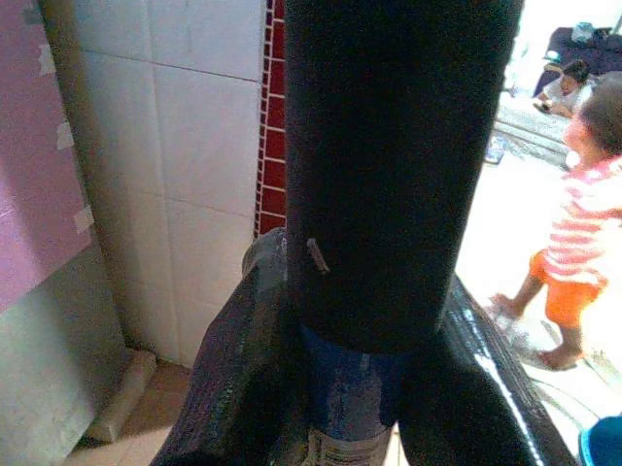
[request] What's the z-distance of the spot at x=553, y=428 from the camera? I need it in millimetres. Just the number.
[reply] 56
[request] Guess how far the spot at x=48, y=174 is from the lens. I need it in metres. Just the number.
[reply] 0.54
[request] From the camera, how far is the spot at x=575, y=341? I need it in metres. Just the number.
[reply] 1.11
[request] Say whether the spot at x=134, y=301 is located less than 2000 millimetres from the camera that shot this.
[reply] yep
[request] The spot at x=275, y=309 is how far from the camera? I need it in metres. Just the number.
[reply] 0.06
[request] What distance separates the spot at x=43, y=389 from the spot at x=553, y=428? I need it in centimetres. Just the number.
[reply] 77
